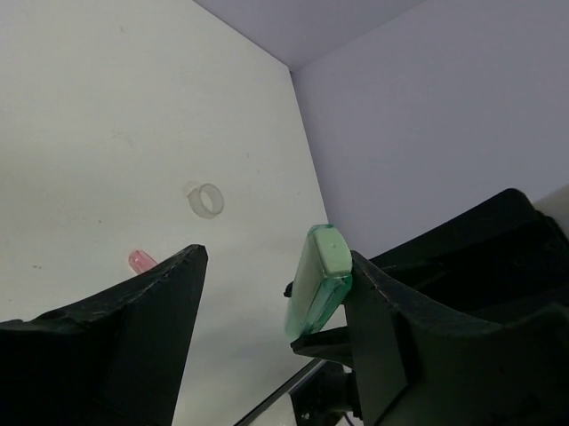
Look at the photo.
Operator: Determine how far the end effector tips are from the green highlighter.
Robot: Roughly 3.2 cm.
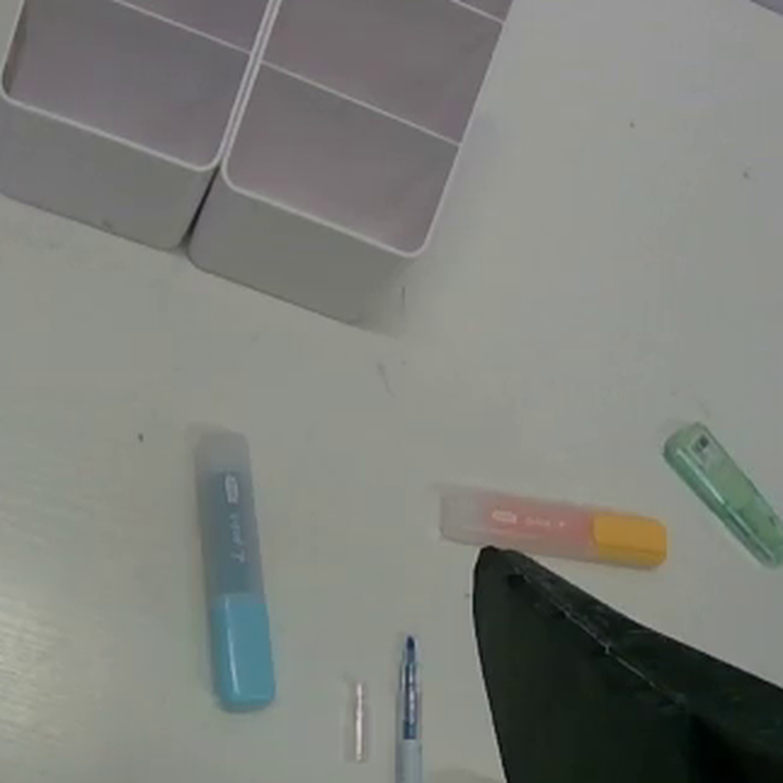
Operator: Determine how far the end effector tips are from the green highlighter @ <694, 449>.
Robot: Roughly 41.3 cm.
